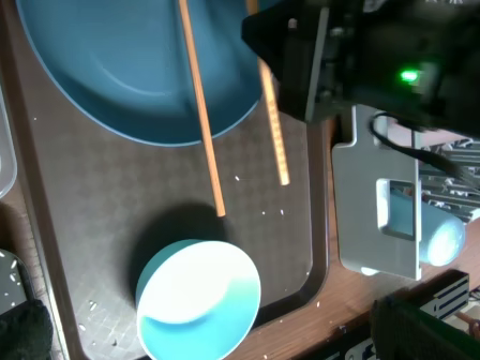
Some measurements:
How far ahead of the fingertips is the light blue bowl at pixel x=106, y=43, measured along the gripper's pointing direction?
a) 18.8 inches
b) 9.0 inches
b)
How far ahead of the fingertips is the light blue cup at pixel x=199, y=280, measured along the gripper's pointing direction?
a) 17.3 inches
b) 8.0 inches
b)
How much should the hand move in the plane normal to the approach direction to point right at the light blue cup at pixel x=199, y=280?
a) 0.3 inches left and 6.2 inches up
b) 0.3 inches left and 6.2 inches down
b)
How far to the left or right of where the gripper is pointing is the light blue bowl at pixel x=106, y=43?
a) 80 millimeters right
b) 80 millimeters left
b)
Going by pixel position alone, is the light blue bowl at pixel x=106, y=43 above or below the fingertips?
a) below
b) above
b)
